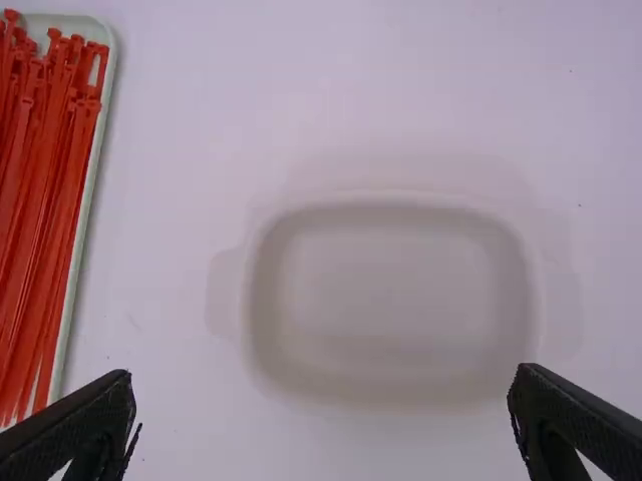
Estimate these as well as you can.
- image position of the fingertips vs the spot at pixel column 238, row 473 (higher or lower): Higher.
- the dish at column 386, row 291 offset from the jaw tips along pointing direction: 17.8 centimetres.
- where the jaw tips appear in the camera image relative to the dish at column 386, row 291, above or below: Below.
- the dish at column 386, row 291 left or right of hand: Right.
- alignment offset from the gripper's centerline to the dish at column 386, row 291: Right by 4.6 centimetres and down by 8.6 centimetres.
